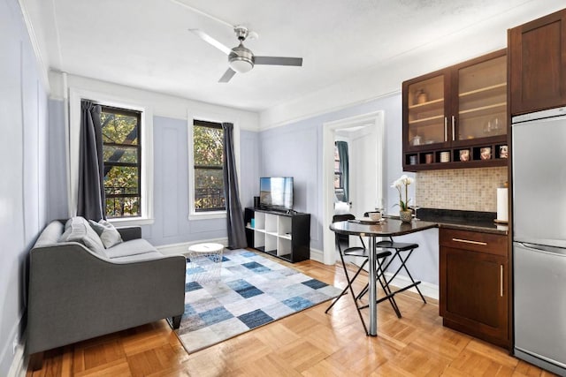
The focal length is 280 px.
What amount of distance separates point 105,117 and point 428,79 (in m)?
4.52

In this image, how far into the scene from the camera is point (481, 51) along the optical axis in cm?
272

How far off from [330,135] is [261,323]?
115 inches

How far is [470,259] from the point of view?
7.43 feet

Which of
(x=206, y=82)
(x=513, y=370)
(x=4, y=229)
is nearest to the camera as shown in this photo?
(x=4, y=229)

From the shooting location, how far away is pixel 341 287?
3.41 metres

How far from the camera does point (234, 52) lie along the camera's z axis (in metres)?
2.45

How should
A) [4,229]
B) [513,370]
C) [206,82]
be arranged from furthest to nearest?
[206,82]
[513,370]
[4,229]

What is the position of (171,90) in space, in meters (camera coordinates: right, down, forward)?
(-1.80, -1.58, 4.48)

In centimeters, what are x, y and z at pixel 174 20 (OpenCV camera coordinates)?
(-100, -155, 257)

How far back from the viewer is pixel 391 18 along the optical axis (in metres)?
2.55

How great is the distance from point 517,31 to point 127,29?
3.32 metres

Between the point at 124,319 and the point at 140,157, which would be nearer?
the point at 124,319

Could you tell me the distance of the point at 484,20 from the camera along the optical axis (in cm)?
257

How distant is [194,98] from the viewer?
488cm

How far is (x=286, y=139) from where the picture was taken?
5.15 m

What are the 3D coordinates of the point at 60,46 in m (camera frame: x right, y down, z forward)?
(-2.45, -1.57, 3.06)

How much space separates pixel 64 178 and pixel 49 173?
0.17 metres

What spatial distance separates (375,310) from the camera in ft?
7.59

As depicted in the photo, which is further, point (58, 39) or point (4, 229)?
point (58, 39)

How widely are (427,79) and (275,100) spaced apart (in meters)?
2.77

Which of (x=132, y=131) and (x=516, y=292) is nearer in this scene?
(x=516, y=292)

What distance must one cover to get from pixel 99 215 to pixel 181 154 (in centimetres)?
159
